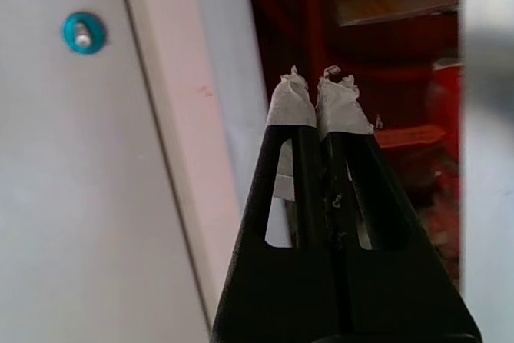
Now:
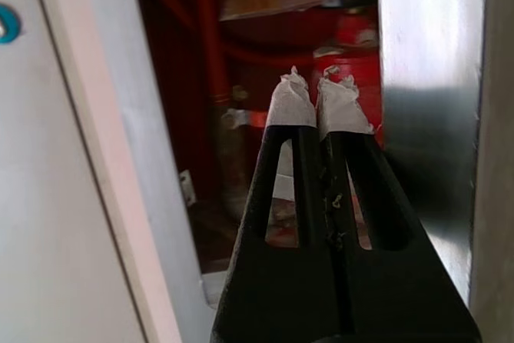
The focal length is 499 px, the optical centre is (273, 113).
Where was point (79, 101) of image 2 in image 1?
[162, 114]
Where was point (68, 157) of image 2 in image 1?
[148, 173]
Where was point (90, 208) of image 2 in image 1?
[168, 227]
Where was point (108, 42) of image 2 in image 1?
[216, 52]
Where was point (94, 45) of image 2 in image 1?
[182, 56]
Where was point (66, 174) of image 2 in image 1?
[145, 191]
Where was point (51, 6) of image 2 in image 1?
[138, 14]
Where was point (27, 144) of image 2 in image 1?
[107, 158]
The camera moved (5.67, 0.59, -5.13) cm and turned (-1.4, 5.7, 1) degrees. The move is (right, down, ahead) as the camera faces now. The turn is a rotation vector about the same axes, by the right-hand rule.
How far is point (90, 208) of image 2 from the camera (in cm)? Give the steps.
Match in image 1: (168, 227)
Lens distortion: small
With the camera's turn undone = (168, 227) rotated by (1.4, -5.7, -1) degrees = (118, 219)
Disparity in x = 118 - 90 = 28 px
Pixels from centre = 118 - 273 = -155 px
Depth = (focal length × move right - pixels from centre × move ahead) / disparity = (499 × 5.67 - (-155) × (-5.13)) / 28 = (2829.33 - 795.15) / 28 = 2034.18 / 28 = 72.6 cm
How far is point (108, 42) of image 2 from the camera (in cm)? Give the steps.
Match in image 1: (216, 52)
Lens distortion: small
With the camera's turn undone = (216, 52) rotated by (1.4, -5.7, -1) degrees = (163, 40)
Disparity in x = 163 - 108 = 55 px
Pixels from centre = 163 - 273 = -110 px
Depth = (focal length × move right - pixels from centre × move ahead) / disparity = (499 × 5.67 - (-110) × (-5.13)) / 55 = (2829.33 - 564.3) / 55 = 2265.03 / 55 = 41.2 cm
